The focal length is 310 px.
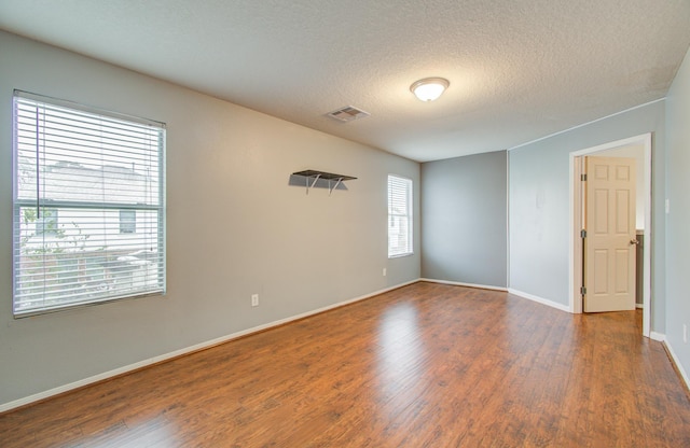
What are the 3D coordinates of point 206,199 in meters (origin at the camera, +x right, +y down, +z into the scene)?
(-1.34, -0.23, 2.96)

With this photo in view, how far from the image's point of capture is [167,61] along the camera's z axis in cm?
238

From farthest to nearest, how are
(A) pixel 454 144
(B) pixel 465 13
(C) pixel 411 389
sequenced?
(A) pixel 454 144 > (C) pixel 411 389 > (B) pixel 465 13

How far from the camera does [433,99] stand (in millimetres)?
2975

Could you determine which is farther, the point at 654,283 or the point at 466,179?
the point at 466,179

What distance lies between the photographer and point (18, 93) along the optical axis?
2029 millimetres

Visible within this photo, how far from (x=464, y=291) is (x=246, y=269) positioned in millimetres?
3858

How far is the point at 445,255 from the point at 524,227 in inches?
60.9

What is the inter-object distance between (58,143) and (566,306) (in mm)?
5660

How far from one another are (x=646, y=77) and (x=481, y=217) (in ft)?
10.3

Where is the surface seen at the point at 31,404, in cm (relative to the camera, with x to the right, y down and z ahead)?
(-210, 121, 205)

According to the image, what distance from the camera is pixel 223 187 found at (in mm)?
3098

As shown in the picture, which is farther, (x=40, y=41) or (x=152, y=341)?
(x=152, y=341)

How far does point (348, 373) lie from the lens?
2477mm

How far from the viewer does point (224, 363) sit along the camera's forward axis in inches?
105

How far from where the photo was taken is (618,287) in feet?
13.5

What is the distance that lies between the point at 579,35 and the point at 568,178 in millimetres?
2619

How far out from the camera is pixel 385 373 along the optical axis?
2.47m

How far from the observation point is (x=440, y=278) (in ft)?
20.1

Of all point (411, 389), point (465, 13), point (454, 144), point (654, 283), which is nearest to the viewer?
point (465, 13)

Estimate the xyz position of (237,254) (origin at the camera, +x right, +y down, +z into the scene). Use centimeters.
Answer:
(-113, 32, 322)

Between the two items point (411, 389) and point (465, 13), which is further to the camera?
point (411, 389)

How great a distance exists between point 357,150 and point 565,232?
3.14 metres
